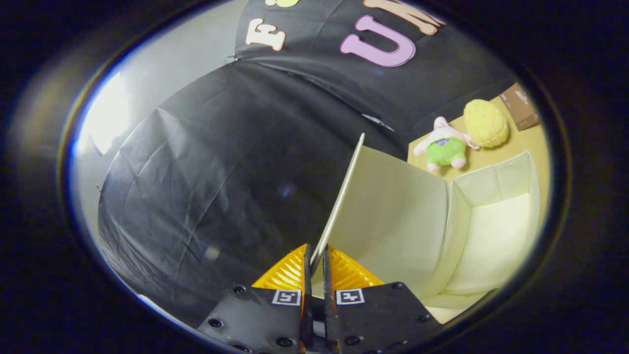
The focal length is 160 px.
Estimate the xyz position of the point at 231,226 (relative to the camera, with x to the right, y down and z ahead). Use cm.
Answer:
(-31.2, 17.8, 49.7)

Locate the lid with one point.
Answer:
(388,206)

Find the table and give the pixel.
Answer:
(526, 142)

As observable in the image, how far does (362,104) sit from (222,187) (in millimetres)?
855

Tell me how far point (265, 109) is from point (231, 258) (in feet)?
2.43

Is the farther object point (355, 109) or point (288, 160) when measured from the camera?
point (355, 109)

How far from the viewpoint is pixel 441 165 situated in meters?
0.46

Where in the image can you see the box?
(496, 236)

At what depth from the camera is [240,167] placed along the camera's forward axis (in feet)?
1.85

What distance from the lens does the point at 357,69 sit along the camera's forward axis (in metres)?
0.63

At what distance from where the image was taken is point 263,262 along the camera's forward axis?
50.4 centimetres

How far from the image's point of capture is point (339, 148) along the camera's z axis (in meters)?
0.73

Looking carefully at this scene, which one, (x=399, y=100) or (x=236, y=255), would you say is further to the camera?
(x=399, y=100)

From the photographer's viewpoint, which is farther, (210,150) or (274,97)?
(274,97)

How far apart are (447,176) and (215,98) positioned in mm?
1083

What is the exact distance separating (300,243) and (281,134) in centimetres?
51.5

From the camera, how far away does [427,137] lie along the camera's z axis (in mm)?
484

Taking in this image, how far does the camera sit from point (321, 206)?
0.64 meters

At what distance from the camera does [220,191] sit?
516 mm

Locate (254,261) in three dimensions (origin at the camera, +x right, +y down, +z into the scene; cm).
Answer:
(-23.3, 32.7, 49.3)
